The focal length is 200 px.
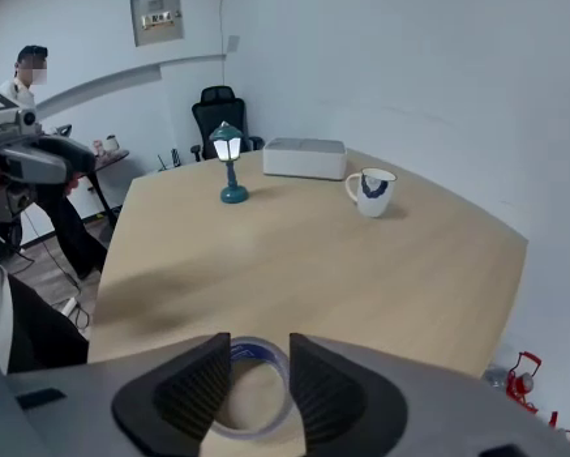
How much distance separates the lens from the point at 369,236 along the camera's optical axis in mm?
387

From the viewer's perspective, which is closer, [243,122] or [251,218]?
[251,218]

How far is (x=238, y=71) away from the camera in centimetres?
167.5

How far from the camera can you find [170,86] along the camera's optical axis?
1543 mm

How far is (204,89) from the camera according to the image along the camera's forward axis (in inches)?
62.13

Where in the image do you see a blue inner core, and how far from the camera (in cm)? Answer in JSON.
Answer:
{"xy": [260, 354], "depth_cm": 18.3}

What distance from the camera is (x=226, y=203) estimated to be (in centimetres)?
49.3

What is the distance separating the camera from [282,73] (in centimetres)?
115.9

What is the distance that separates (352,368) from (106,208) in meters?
2.578

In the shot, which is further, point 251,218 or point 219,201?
point 219,201

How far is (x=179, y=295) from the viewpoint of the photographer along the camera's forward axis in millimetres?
266

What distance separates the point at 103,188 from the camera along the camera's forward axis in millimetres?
1666

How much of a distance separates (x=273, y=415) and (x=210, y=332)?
4.97 inches

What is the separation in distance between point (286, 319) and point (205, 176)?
22.85 inches

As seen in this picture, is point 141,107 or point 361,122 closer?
point 361,122

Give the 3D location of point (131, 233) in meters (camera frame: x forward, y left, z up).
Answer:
(0.393, 0.374, -0.008)

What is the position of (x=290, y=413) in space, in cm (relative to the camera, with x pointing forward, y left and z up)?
(13.9, -1.1, -16.8)

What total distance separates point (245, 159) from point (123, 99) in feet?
6.069
